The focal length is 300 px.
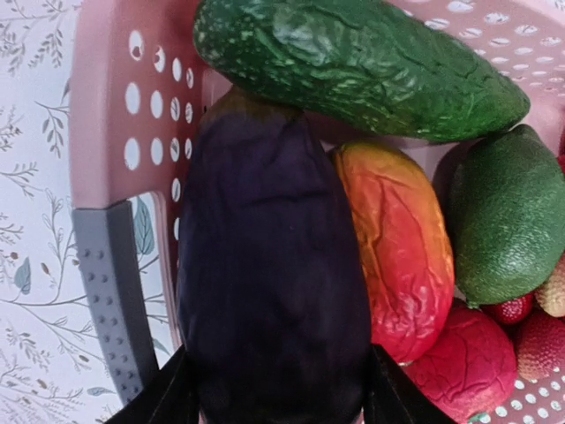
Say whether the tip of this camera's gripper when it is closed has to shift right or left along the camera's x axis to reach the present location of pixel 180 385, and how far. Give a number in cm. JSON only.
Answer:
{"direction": "left", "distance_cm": 2.6}

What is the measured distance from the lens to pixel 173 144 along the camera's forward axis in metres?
0.10

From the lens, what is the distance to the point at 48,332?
0.531 feet

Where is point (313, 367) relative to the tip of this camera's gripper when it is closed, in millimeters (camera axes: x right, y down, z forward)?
(8, -11, -25)

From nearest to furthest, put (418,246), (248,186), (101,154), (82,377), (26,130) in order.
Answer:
(101,154), (248,186), (418,246), (26,130), (82,377)

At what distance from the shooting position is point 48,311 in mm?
158

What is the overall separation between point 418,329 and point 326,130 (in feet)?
0.32

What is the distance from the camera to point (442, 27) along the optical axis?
80 millimetres

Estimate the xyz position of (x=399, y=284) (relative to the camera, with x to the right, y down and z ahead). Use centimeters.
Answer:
(4.5, 2.9, 10.4)

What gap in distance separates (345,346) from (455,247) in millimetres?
71

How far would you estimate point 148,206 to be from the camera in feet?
0.48

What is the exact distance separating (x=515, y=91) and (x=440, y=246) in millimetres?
83

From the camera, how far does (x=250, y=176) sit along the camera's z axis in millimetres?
80

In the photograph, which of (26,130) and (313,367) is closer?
(313,367)

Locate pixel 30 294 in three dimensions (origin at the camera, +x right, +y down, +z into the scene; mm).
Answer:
(-176, 61, 155)

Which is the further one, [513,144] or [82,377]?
[82,377]

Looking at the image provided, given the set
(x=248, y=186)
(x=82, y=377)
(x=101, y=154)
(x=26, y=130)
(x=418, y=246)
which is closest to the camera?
(x=101, y=154)

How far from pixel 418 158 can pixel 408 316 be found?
0.08m

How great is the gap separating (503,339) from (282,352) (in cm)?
12.6

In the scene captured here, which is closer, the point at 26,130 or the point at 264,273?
the point at 264,273

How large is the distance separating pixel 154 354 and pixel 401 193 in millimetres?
97

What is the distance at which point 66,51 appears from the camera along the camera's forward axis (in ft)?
0.41

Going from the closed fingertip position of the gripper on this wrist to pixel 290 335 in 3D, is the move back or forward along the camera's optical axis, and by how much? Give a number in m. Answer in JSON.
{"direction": "back", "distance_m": 0.024}

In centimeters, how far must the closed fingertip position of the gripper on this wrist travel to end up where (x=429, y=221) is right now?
7.3

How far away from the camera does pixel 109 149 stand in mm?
60

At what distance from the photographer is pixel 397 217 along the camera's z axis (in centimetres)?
10.3

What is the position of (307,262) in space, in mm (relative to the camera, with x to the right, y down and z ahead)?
(7, 14, 74)
